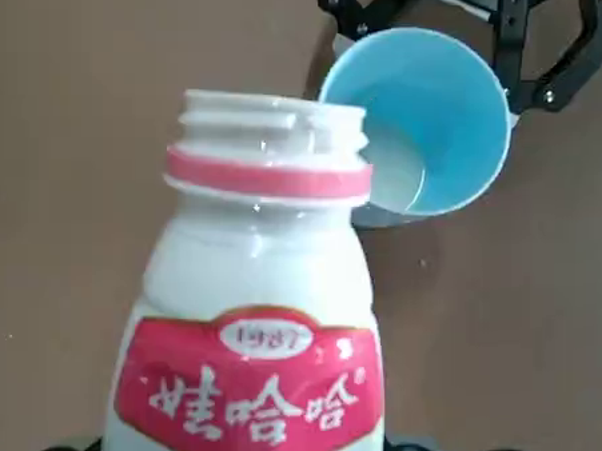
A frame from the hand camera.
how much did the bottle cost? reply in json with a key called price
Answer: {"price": "can't tell from the photo"}
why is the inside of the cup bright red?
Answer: it's not red, it's light blue
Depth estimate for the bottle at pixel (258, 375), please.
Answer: 8.4 cm.
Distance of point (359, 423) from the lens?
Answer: 9.5 cm.
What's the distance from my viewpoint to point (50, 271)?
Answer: 26.0 cm.
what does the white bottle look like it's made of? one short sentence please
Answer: it looks like it's made of glossy white plastic.
